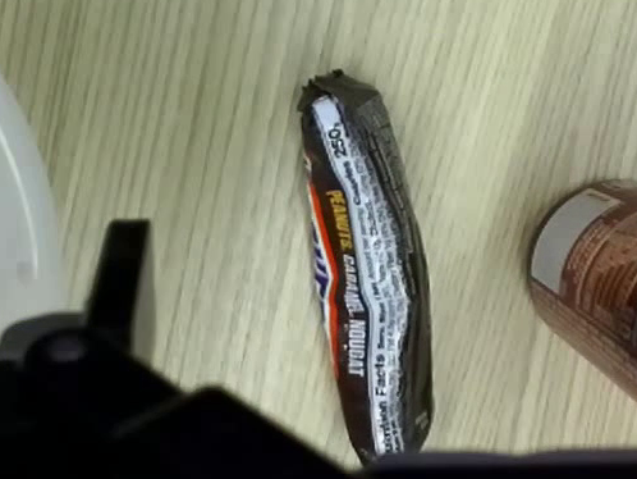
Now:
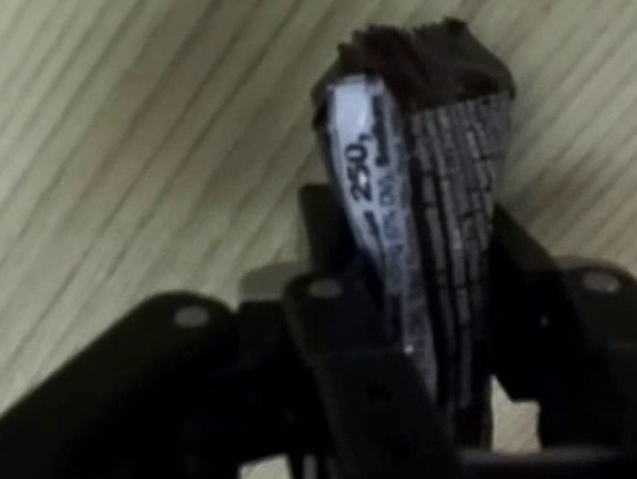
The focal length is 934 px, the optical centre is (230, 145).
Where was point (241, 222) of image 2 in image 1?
[258, 219]
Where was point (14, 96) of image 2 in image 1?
[113, 203]
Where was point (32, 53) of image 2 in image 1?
[113, 176]
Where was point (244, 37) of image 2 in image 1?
[218, 122]
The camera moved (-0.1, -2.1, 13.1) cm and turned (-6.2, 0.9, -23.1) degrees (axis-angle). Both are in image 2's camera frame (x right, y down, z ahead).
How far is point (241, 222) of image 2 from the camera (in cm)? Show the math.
Match in image 1: (258, 219)
Lens distortion: small
Without the rotation = (258, 219) rotated by (6.2, -0.9, 23.1) degrees = (233, 123)
Shift in y = 123 - 222 = -99 px
Pixels from centre = 123 - 145 = -22 px
Depth = (focal length * move down - pixels from centre * move ahead) / shift = (934 * (-2.1) - (-22) * 13.1) / (-99) = (-1961.4 - (-288.2)) / (-99) = -1673.2 / (-99) = 16.9 cm
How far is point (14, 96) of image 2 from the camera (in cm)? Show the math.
Match in image 1: (113, 203)
Lens distortion: small
Without the rotation = (113, 203) rotated by (6.2, -0.9, 23.1) degrees = (105, 51)
Shift in x = 105 - 14 = 91 px
Pixels from centre = 105 - 230 = -125 px
Depth = (focal length * move right - pixels from centre * move ahead) / shift = (934 * (-0.1) - (-125) * 13.1) / 91 = (-93.4 - (-1637.5)) / 91 = 1544.1 / 91 = 17.0 cm
